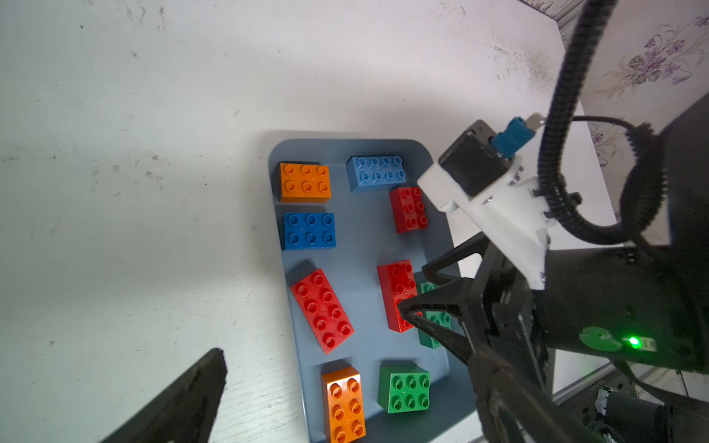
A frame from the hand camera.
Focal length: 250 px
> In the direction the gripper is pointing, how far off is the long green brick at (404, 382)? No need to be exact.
Roughly 3in.
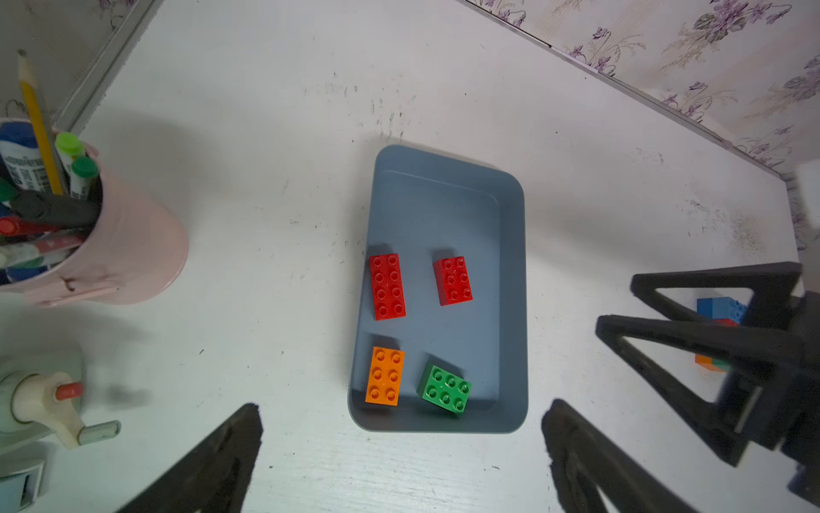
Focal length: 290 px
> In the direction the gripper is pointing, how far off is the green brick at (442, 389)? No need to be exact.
Roughly 6in.
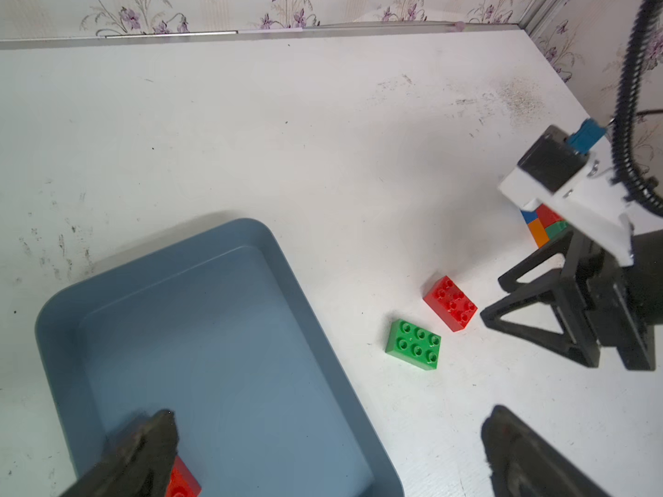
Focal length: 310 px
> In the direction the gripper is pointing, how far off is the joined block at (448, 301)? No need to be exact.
Roughly 8in.
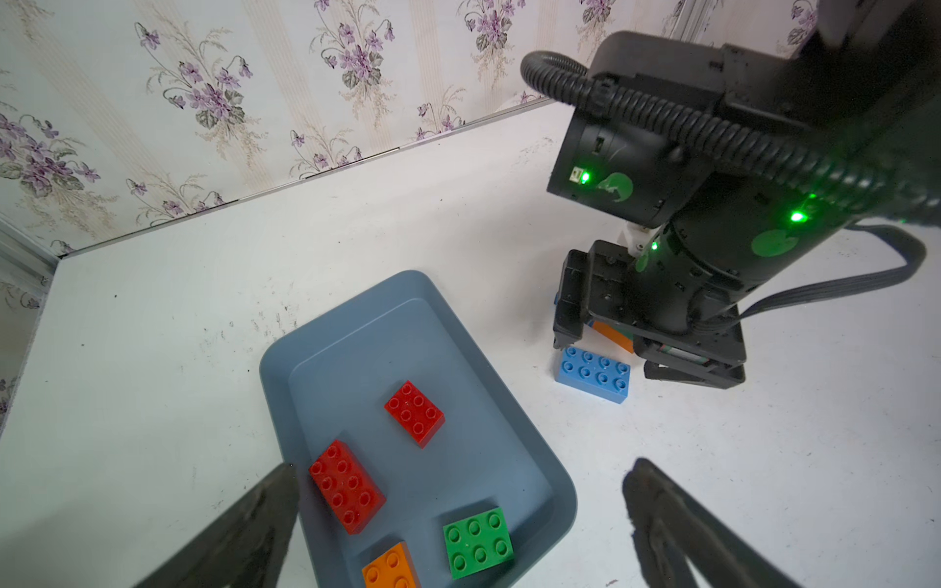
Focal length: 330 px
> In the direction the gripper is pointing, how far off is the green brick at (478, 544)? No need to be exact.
Roughly 3in.
